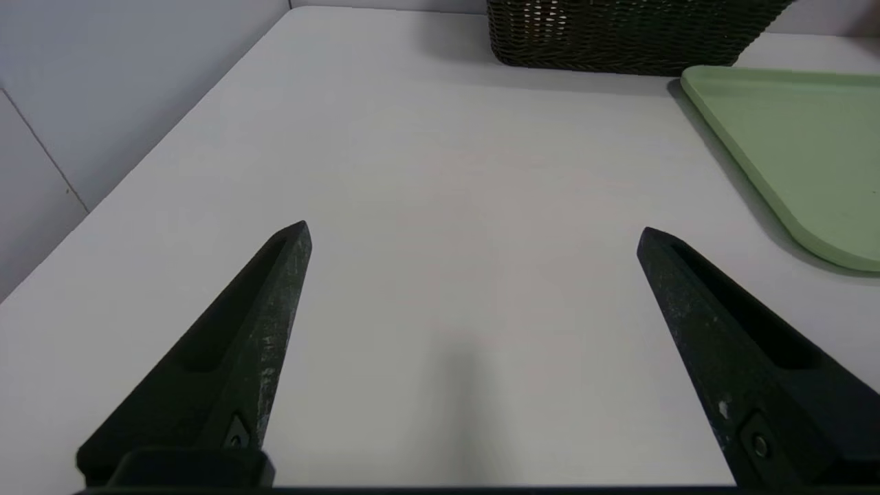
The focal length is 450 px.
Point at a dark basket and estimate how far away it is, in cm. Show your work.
Position in the image: (633, 41)
Edges: (490, 38), (755, 38)
Apparent size = 755 - 490 = 265 px
Actual size ≈ 24.0 cm
Depth = focal length * actual size / apparent size = 450 * 24.0 / 265 = 40.8 cm
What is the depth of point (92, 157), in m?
0.286
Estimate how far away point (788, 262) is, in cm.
25.3
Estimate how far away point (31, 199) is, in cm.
24.8
